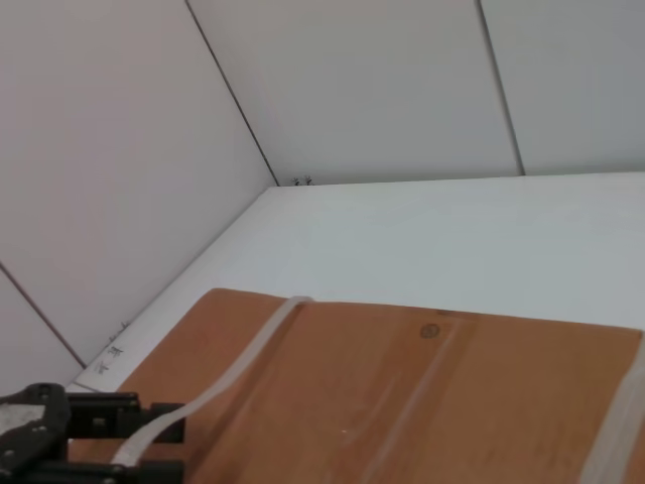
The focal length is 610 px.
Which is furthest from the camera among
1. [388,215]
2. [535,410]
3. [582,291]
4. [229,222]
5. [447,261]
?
[229,222]

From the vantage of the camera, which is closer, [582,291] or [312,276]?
[582,291]

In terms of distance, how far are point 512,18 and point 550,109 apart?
0.350ft

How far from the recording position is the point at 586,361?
0.396 meters

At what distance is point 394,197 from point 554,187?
209mm

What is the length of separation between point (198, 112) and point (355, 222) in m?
0.282

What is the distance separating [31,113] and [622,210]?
2.095ft

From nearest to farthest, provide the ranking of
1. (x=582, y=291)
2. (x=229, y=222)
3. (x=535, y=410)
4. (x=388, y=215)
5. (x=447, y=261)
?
(x=535, y=410) < (x=582, y=291) < (x=447, y=261) < (x=388, y=215) < (x=229, y=222)

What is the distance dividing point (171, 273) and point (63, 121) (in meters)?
0.253

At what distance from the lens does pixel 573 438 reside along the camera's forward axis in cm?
36.1

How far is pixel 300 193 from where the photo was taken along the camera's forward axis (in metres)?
0.949

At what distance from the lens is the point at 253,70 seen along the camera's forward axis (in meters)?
0.862

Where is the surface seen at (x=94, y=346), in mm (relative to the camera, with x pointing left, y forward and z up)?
(301, 787, -132)

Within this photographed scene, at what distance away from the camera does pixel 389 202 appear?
0.812 meters

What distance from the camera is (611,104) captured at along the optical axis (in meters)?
0.620

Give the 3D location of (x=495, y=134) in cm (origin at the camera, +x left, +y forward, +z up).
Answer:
(-19.4, 71.6, 12.7)

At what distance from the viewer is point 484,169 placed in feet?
2.490

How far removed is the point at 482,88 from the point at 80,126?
47.4 centimetres

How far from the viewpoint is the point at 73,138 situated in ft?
2.406

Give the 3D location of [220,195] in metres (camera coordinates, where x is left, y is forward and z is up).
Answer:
(0.166, 0.926, 0.073)

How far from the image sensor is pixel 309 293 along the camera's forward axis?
709 mm

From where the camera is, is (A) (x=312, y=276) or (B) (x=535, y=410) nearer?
(B) (x=535, y=410)

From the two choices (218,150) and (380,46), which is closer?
(380,46)
